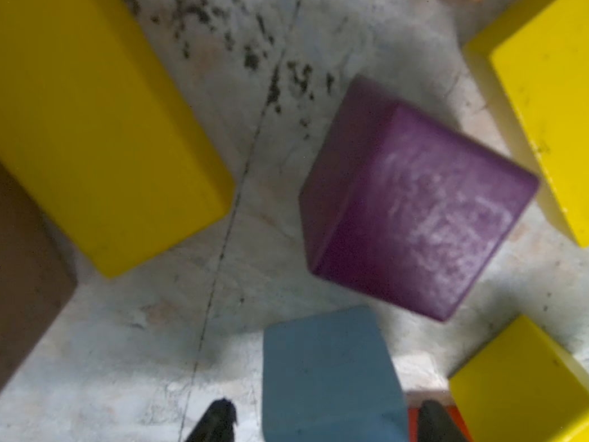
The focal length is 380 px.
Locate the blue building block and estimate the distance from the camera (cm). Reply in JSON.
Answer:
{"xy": [326, 367], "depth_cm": 8.8}

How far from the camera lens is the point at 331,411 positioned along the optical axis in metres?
0.08

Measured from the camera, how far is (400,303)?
67mm

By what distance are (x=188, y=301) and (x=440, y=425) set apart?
0.07 m

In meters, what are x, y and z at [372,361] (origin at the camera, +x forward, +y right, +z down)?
(0.087, 0.018, 0.030)

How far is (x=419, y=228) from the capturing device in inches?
2.38

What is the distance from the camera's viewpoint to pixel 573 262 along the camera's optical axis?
0.10m

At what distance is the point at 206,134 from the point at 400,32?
4.4cm

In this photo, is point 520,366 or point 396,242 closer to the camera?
point 396,242

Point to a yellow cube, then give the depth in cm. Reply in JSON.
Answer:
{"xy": [544, 416], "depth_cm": 8.8}

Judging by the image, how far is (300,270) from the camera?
9.8cm

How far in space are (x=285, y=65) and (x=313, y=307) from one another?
2.28 inches

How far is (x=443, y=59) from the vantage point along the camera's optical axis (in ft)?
0.25

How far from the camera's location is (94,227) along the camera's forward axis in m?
0.07

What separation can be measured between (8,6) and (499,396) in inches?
5.03

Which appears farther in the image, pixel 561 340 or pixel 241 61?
pixel 561 340

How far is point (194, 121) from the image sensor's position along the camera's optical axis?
76 millimetres

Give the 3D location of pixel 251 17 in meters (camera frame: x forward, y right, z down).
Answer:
(0.072, -0.008, -0.037)

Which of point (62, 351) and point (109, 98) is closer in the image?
point (109, 98)
